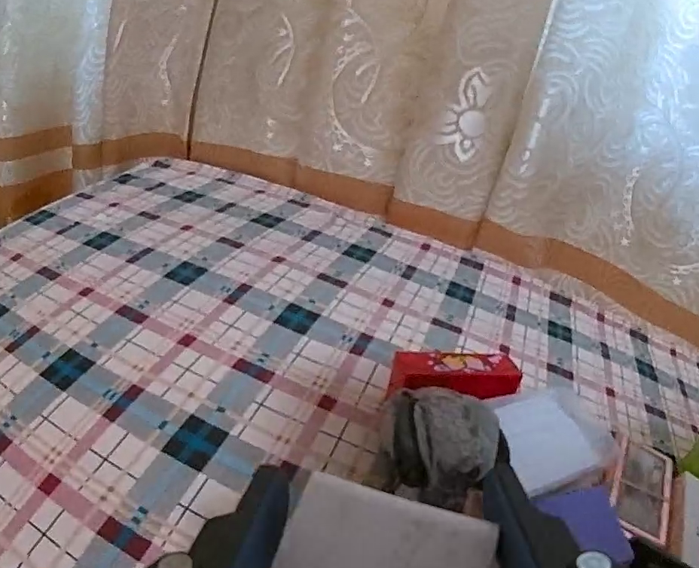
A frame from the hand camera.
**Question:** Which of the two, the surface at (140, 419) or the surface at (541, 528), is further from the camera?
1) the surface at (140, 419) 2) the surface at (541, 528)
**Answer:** 1) the surface at (140, 419)

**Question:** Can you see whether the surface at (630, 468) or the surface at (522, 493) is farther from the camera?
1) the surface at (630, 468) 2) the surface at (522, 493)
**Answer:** 1) the surface at (630, 468)

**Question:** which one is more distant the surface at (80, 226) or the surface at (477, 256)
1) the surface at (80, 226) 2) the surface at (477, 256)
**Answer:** 2) the surface at (477, 256)

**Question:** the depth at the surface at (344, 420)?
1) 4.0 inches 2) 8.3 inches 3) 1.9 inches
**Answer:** 2) 8.3 inches

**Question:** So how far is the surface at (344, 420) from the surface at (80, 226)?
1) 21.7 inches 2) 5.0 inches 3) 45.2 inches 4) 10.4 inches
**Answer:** 4) 10.4 inches

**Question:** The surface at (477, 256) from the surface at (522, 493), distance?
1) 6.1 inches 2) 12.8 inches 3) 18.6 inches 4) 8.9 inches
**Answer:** 2) 12.8 inches

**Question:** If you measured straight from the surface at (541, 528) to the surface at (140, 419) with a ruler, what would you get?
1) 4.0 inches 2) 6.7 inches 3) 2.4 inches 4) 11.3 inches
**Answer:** 2) 6.7 inches

